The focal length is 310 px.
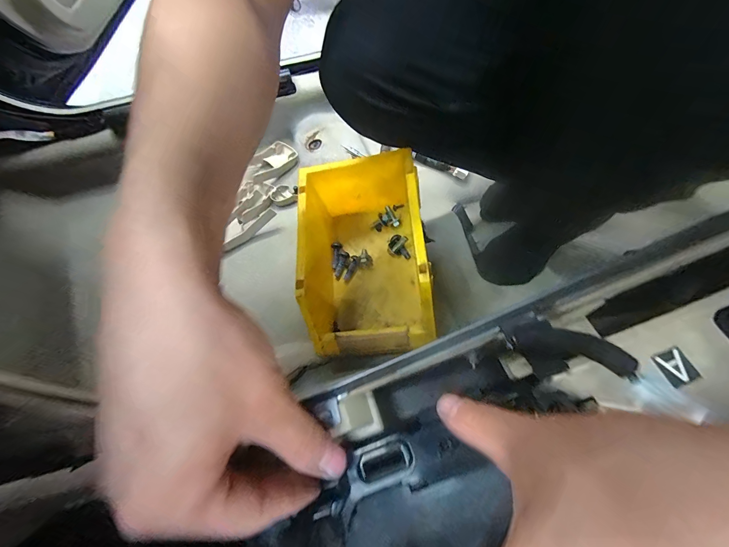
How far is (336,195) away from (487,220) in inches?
11.06

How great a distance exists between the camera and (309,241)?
406mm

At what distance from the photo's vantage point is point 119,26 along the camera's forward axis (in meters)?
0.796

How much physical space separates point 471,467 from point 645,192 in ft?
1.559

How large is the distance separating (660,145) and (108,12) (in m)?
1.052

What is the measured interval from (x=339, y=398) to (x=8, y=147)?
0.740 m

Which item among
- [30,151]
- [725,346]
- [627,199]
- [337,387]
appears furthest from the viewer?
[30,151]

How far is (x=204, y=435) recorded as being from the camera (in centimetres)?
11.3

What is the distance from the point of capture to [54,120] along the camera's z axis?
0.550m

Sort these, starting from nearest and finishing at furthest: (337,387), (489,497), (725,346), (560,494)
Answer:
(560,494)
(489,497)
(337,387)
(725,346)

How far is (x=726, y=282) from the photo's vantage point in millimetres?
222

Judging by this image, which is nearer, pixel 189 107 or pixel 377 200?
pixel 189 107

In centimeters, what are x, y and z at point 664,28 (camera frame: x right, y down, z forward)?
(37.7, -30.9, 38.8)

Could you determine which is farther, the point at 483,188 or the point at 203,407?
the point at 483,188

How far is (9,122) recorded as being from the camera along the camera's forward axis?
510mm

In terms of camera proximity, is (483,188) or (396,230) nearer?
(396,230)

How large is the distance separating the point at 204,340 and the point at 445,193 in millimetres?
540

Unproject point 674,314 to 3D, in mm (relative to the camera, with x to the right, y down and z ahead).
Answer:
(231, 31, 230)

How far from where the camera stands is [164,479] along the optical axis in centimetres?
10.7

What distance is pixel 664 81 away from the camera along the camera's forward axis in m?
0.400

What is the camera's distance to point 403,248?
1.542 ft

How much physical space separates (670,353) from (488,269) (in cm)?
32.7

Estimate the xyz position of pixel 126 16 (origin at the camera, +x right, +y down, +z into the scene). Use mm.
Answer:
(-630, -680, 816)
